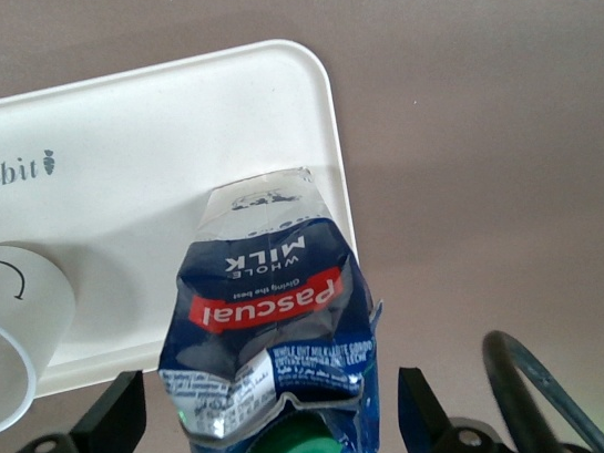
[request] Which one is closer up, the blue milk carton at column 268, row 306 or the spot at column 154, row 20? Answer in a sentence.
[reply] Of the spot at column 154, row 20 and the blue milk carton at column 268, row 306, the one nearer the lens is the blue milk carton at column 268, row 306.
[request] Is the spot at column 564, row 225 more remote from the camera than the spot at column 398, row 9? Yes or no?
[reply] Yes.
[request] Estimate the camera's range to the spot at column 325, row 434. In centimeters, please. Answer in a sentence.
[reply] From the lens, the spot at column 325, row 434 is about 13.5 cm away.
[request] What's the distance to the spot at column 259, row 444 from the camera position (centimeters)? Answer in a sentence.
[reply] In camera coordinates, the spot at column 259, row 444 has a depth of 13.3 cm.
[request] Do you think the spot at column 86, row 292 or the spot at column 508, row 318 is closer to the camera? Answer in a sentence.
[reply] Between the spot at column 508, row 318 and the spot at column 86, row 292, the nearer to the camera turns out to be the spot at column 86, row 292.
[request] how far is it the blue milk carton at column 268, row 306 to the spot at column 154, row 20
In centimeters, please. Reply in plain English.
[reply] Straight-line distance, the blue milk carton at column 268, row 306 to the spot at column 154, row 20: 20.8 cm.
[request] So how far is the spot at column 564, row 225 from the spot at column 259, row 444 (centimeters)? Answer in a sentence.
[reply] Going straight from the spot at column 564, row 225 to the spot at column 259, row 444 covers 33.0 cm.
